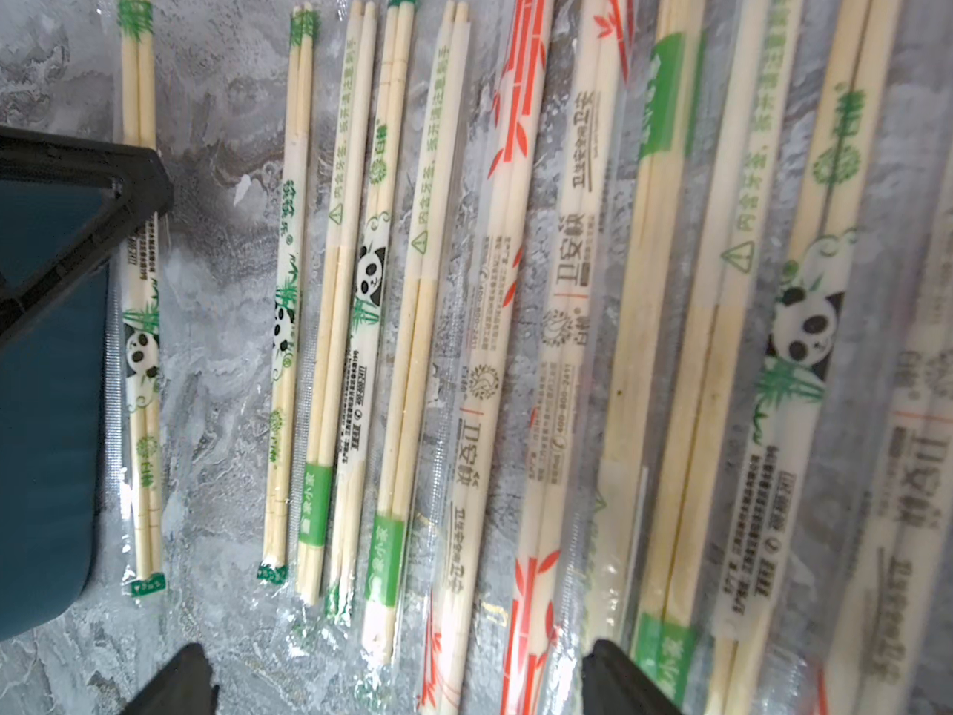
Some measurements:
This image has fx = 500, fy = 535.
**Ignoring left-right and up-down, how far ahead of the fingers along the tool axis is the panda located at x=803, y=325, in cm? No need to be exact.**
Roughly 4 cm ahead of the tips.

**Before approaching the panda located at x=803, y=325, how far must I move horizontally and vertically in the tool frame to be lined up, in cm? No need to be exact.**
Shift 9 cm right and 5 cm up.

